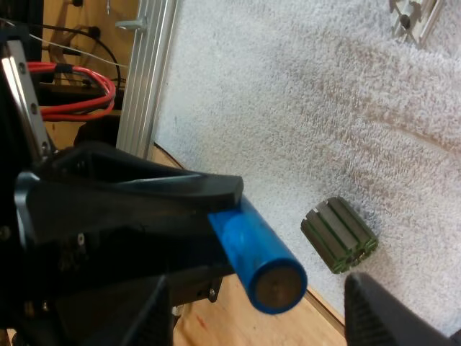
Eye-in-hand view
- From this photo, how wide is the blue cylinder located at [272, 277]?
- 1.7cm
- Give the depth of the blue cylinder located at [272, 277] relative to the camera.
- 12.3cm
